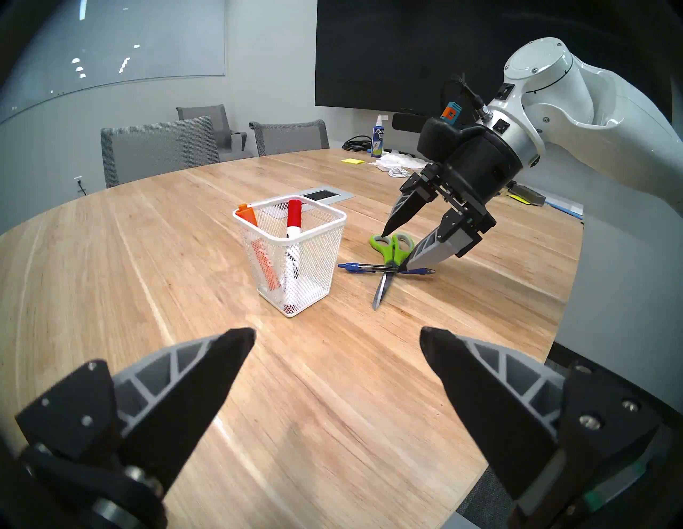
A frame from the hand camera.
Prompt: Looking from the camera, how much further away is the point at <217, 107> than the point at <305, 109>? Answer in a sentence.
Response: The depth of the point at <217, 107> minus the depth of the point at <305, 109> comes out to 53.6 centimetres.

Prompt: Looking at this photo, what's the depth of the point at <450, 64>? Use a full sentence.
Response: The z-distance from the camera to the point at <450, 64> is 90.9 centimetres.

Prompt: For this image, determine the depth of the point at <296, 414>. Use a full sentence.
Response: The estimated depth of the point at <296, 414> from the camera is 20.5 centimetres.

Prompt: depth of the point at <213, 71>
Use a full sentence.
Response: The point at <213, 71> lies at roughly 211.3 centimetres from the camera.

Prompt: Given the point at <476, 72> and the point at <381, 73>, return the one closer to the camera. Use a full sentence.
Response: In the comparison between the point at <476, 72> and the point at <381, 73>, the closer to the camera is the point at <476, 72>.

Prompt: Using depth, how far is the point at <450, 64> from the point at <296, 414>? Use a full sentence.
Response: As the crow flies, the point at <450, 64> to the point at <296, 414> is 124.6 centimetres.

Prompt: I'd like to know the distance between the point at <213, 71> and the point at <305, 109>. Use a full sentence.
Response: The estimated distance from the point at <305, 109> to the point at <213, 71> is 125.3 centimetres.

